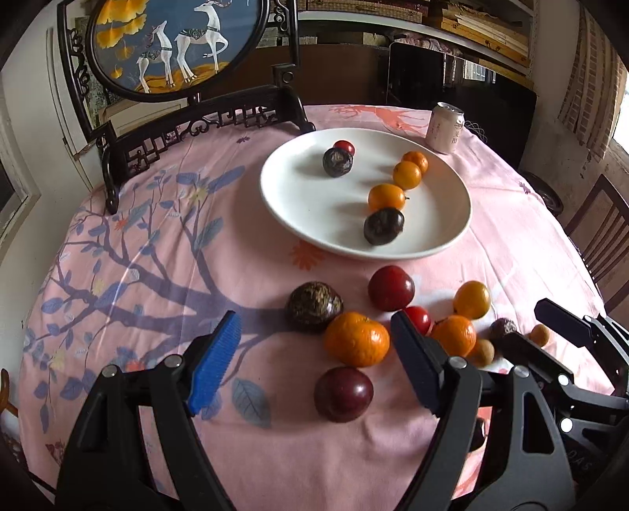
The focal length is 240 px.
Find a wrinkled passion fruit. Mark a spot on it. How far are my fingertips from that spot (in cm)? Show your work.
Where the fingertips would meet: at (314, 312), depth ~ 13.1 cm
Wrinkled passion fruit: at (313, 306), depth ~ 17.3 cm
Forward = object depth - fingertip depth = 17.3 - 13.1 = 4.2 cm
Right of the fingertips ~ 0.0 cm
Down from the fingertips ~ 0.6 cm
Total distance = sqrt(forward**2 + right**2 + down**2) = sqrt(4.2**2 + 0.0**2 + 0.6**2) = 4.2 cm
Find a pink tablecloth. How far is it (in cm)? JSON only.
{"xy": [157, 283], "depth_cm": 21.1}
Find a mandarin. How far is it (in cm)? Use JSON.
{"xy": [357, 339], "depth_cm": 14.3}
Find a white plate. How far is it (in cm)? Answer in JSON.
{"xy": [299, 197], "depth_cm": 28.0}
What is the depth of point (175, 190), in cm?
30.4
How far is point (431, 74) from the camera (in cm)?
183.9
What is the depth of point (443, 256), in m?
0.231
